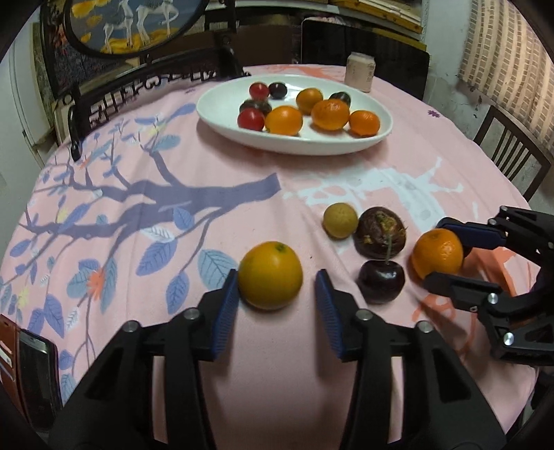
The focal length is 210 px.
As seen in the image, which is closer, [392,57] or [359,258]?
[359,258]

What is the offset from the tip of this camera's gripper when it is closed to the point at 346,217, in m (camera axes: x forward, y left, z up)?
(0.008, -0.047, 0.037)

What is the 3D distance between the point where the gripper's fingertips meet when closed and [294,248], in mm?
23

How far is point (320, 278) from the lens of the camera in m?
0.112

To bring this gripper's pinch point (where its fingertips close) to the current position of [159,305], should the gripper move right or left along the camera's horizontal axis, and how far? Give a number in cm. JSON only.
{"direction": "left", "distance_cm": 7.4}

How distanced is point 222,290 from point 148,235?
0.084 metres

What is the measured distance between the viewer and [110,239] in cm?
13.8

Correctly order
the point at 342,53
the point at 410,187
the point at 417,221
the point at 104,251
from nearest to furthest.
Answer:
the point at 104,251, the point at 417,221, the point at 410,187, the point at 342,53

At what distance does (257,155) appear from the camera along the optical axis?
0.206m

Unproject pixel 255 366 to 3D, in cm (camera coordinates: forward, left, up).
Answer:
(9.5, 1.2, -7.9)

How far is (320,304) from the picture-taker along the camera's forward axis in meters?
0.109

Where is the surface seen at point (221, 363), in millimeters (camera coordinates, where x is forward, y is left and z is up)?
(95, 30, -79)

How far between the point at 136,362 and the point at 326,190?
17.6cm

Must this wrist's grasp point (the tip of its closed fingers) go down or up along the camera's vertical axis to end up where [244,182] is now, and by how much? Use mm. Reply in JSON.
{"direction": "up", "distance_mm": 68}

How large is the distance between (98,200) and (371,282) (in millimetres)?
259

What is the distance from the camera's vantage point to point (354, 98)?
288mm

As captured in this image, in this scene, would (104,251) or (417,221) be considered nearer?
(104,251)

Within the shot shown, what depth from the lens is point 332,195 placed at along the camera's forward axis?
177mm

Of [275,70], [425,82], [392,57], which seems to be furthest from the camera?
[425,82]

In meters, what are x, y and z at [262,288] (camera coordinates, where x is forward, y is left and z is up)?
(0.102, 0.007, -0.034)

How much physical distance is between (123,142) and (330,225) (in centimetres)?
29.8

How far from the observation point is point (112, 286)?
111 millimetres

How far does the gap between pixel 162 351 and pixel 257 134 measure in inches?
6.39

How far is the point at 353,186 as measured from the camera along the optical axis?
0.186 meters

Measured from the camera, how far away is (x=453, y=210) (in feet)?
0.563

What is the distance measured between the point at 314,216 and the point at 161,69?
41.8cm
